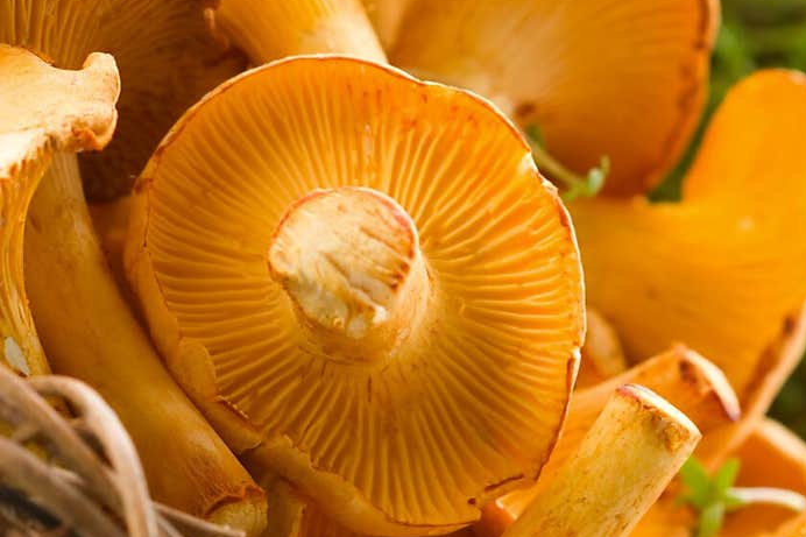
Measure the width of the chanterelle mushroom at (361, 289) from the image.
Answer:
0.050 m
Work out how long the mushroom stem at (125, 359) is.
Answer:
0.040 m
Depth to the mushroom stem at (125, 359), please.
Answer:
0.232 m
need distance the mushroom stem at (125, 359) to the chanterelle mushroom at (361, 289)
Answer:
0.030 m
